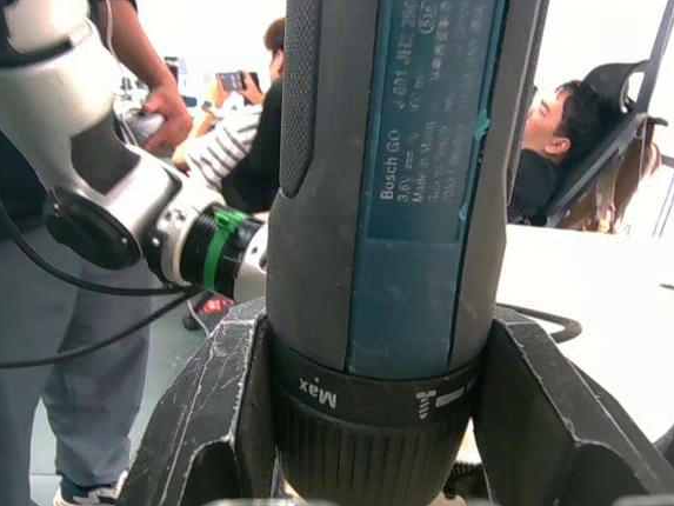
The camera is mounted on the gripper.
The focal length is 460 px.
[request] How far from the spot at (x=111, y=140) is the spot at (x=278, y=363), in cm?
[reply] I'd say 24.0 centimetres.
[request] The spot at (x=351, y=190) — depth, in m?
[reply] Maybe 0.062 metres.
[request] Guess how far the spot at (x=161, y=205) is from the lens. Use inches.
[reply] Roughly 11.1 inches.
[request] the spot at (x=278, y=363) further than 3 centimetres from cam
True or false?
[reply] true
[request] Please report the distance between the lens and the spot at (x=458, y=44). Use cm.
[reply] The depth is 5.7 centimetres.
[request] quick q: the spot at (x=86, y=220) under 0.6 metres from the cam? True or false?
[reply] true
